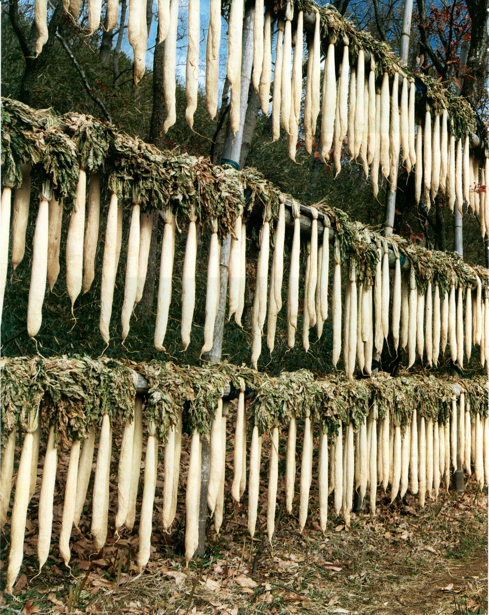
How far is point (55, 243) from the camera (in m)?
1.989
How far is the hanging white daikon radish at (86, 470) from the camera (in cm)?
207.4
